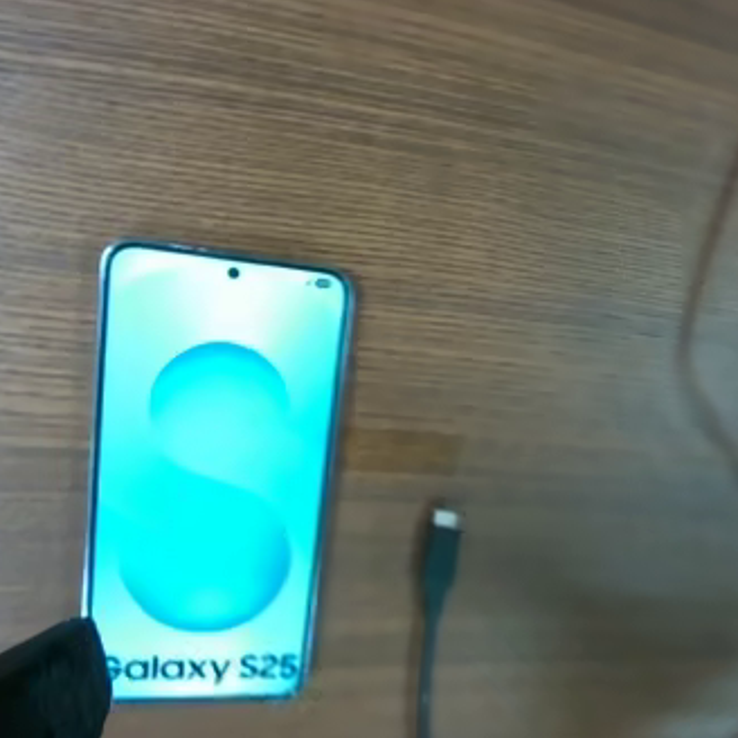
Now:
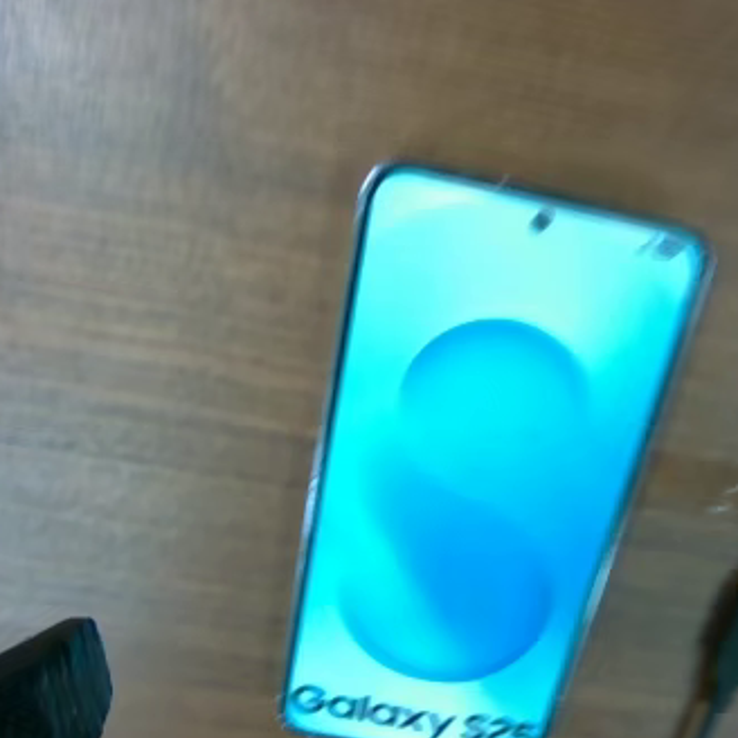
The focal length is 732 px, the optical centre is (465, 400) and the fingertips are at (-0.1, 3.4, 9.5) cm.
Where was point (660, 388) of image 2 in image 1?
[336, 379]
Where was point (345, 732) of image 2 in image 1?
[145, 692]
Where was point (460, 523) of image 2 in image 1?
[210, 499]
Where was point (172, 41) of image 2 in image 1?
out of view
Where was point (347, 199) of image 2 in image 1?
[91, 268]
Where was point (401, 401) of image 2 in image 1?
[151, 411]
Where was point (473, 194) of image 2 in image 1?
[184, 258]
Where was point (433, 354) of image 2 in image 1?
[170, 373]
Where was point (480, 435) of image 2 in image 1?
[214, 429]
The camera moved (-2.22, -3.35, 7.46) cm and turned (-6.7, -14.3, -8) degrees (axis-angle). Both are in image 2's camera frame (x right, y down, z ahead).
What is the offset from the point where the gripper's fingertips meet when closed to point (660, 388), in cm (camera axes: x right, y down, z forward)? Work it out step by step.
In image 1: (336, 379)
Lens distortion: small
With the camera's turn undone = (336, 379) rotated by (6.7, 14.3, 8) degrees = (530, 288)
Parallax in x = 530 - 660 = -130 px
Pixels from centre = 530 - 465 = 65 px
Depth = (focal length * move right - pixels from centre * move ahead) / parallax = (732 * (-2.22) - 65 * 7.46) / (-130) = (-1625.04 - 484.9) / (-130) = -2109.94 / (-130) = 16.2 cm
Right of the camera = (x - centre x) * depth / focal length = (660 - 465) * 16.2 / 732 = 4.3 cm
Down from the camera = (y - centre y) * depth / focal length = (388 - 400) * 16.2 / 732 = -0.3 cm
From the fingertips = (right, down, depth) - fingertips = (4.3, -0.3, 16.2) - (-0.1, 3.4, 9.5) = (4.4, -3.7, 6.7) cm
Between the fingers? no
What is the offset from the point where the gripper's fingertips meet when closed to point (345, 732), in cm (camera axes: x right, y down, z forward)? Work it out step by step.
In image 1: (145, 692)
Lens distortion: small
With the camera's turn undone = (145, 692) rotated by (6.7, 14.3, 8) degrees = (325, 549)
Parallax in y = 549 - 732 = -183 px
Pixels from centre = 549 - 400 = 149 px
Depth = (focal length * move down - pixels from centre * move ahead) / parallax = (732 * (-3.35) - 149 * 7.46) / (-183) = (-2452.2 - 1111.54) / (-183) = -3563.74 / (-183) = 19.5 cm
Right of the camera = (x - centre x) * depth / focal length = (345 - 465) * 19.5 / 732 = -3.2 cm
Down from the camera = (y - centre y) * depth / focal length = (732 - 400) * 19.5 / 732 = 8.8 cm
From the fingertips = (right, down, depth) - fingertips = (-3.2, 8.8, 19.5) - (-0.1, 3.4, 9.5) = (-3.1, 5.4, 10.0) cm
Between the fingers? no
